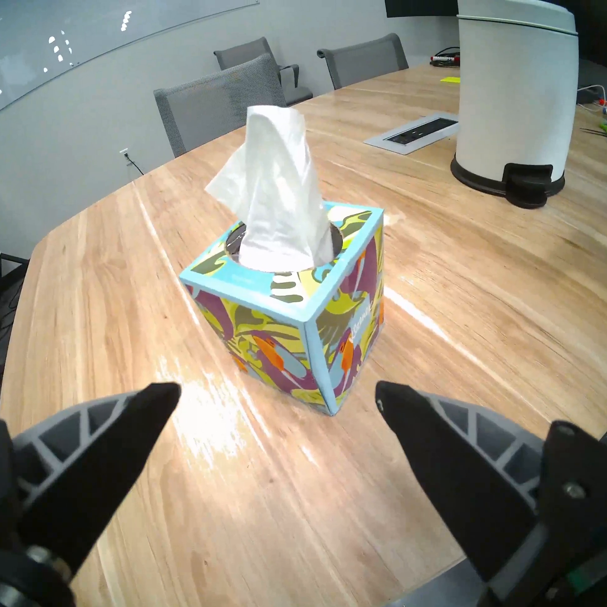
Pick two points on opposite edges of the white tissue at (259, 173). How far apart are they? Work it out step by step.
True size ≈ 8.9 cm
Edge pixels: (246, 119), (284, 271)
Size in pixels = √((284 - 246)² + (271 - 119)²) = 157 px
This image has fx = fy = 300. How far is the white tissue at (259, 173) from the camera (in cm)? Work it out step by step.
Distance from the camera = focal length × true size / size in pixels = 300 × 8.9 / 157 = 17.0 cm
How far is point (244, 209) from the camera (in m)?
0.208
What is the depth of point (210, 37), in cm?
200.8
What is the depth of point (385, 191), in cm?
46.3
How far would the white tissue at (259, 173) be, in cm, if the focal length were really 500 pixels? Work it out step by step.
Distance from the camera = focal length × true size / size in pixels = 500 × 8.9 / 157 = 28.3 cm
